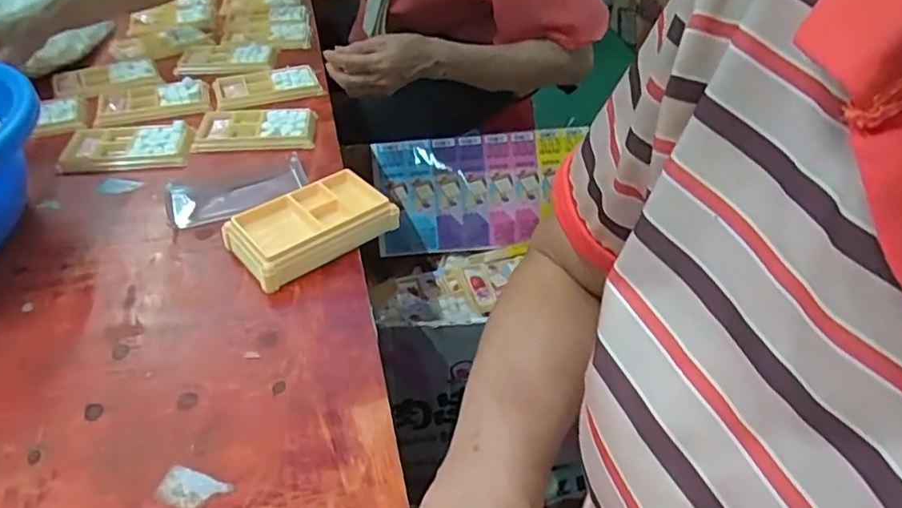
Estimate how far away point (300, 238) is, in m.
0.531
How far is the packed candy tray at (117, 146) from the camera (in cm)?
67.7
